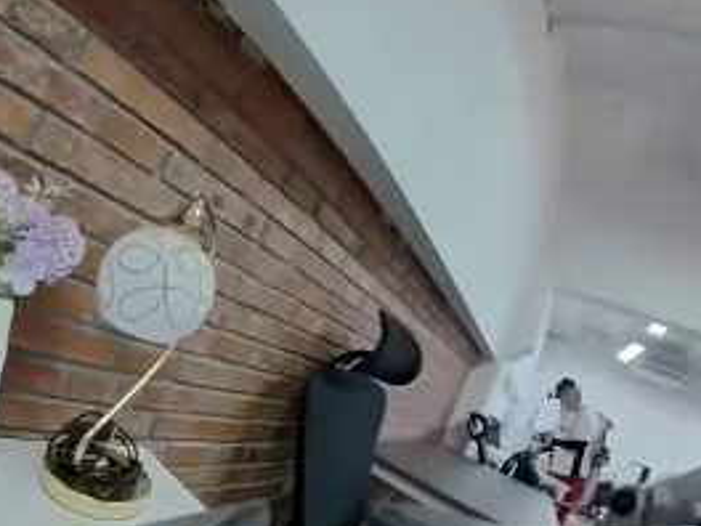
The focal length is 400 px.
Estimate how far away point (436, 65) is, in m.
0.821
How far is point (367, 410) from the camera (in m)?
1.182
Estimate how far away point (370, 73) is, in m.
0.644
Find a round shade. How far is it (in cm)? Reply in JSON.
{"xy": [157, 272], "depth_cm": 38.6}
